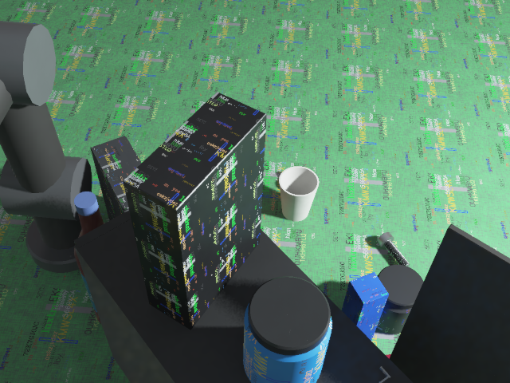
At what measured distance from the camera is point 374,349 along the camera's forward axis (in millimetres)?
676

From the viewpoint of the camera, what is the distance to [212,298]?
2.300 ft

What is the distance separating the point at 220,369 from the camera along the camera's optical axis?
2.152ft

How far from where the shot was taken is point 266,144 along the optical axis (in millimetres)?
1329

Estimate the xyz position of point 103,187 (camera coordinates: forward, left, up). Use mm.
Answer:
(1064, 266, 8)

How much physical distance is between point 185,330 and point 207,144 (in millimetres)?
235

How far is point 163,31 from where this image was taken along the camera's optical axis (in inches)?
62.48

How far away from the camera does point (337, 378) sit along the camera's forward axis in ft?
2.141

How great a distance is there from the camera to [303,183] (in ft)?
3.893

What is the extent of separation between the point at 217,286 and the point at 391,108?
857 mm

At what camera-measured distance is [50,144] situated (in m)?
0.915

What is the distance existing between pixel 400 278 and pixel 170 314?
459mm

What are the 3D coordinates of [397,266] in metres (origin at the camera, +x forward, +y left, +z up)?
(1.013, -0.239, -0.126)

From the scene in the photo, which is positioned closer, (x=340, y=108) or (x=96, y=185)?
(x=96, y=185)

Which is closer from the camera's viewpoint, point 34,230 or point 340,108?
point 34,230

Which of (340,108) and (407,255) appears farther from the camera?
(340,108)

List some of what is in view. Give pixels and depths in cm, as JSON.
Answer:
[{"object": "box", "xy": [365, 302], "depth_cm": 87.6}, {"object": "bolt", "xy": [388, 243], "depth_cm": 113.8}]

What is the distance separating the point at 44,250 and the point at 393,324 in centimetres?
62.8
